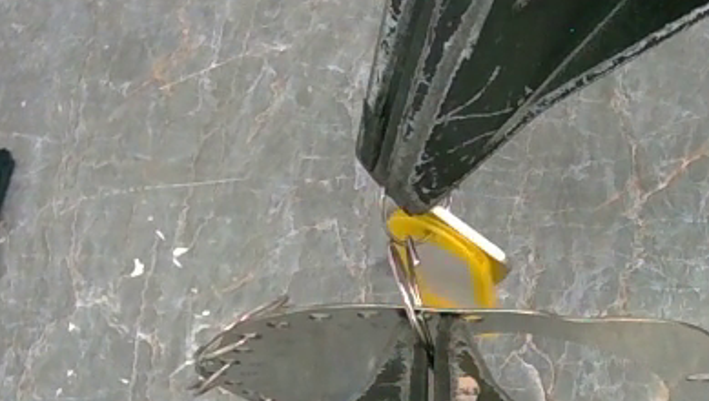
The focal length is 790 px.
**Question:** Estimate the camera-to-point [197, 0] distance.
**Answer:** roughly 21.2 in

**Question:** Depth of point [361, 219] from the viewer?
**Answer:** roughly 17.0 in

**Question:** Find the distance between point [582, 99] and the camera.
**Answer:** roughly 17.1 in

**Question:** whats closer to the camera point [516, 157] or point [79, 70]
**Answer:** point [516, 157]

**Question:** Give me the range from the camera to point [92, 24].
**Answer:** roughly 21.6 in

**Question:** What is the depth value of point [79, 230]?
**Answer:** roughly 18.6 in

